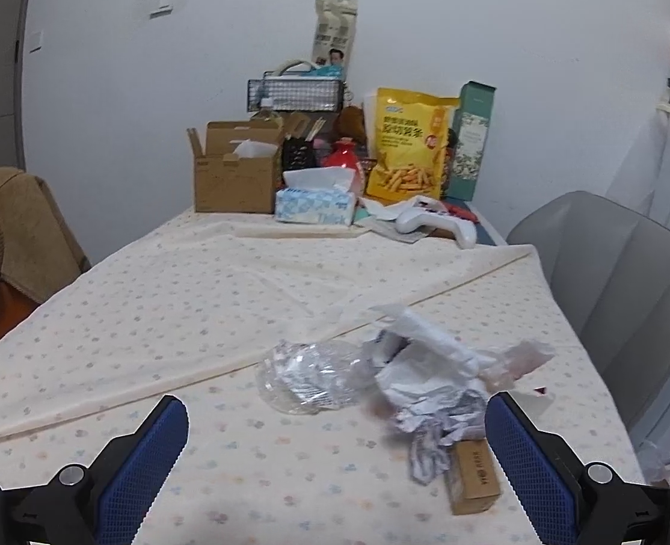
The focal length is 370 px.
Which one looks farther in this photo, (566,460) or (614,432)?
(614,432)

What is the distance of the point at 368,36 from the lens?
3.064 feet

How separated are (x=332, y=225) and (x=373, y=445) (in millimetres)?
418

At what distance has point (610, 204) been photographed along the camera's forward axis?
0.648 metres

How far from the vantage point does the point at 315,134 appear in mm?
934

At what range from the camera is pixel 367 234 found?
2.153 ft

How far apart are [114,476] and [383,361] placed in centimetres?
21.0

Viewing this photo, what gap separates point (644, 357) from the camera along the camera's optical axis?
46.5cm

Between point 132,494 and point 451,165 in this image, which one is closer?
point 132,494

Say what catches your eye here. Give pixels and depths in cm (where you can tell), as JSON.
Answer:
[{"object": "small brown cardboard box", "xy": [476, 477], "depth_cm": 20.0}, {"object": "flowered tablecloth", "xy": [190, 306], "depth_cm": 40.3}, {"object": "crinkled clear plastic wrapper", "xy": [311, 378]}]

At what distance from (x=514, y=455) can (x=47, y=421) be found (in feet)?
1.061

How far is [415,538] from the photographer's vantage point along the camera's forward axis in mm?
188

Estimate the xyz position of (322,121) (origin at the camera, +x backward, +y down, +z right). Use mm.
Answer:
(-943, -409, -33)

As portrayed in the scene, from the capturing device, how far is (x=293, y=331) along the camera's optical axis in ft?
1.227

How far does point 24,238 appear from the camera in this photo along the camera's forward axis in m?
0.451

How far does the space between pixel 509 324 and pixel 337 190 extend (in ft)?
1.275

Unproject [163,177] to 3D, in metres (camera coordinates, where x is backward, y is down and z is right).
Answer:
(-1.178, -0.343, -0.602)
